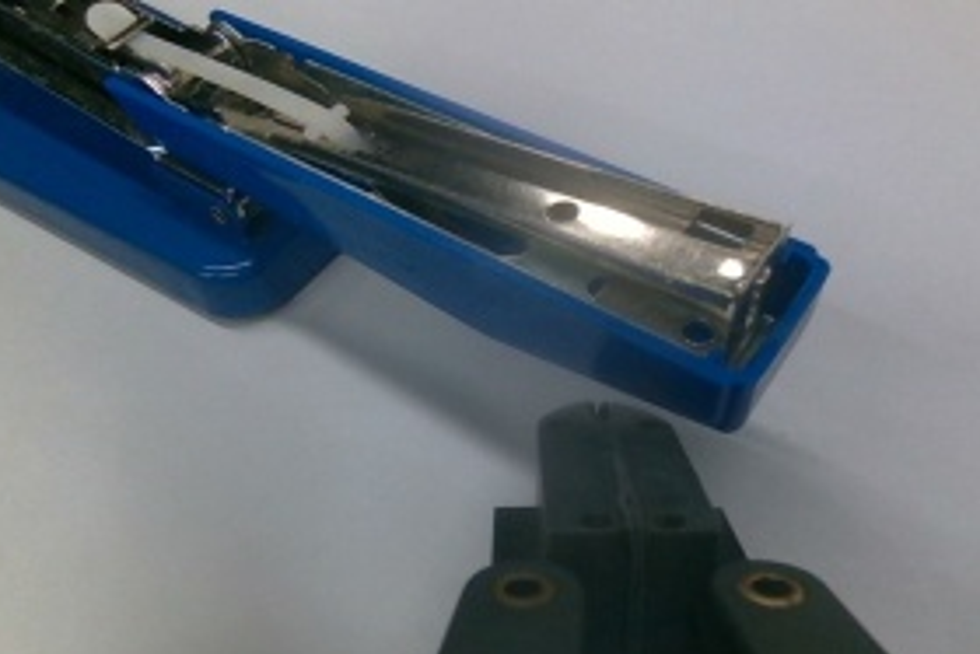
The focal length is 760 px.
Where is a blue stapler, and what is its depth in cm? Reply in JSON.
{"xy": [229, 159], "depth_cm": 11.8}
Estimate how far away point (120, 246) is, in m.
0.14
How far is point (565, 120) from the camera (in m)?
0.16
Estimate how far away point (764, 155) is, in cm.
15.6
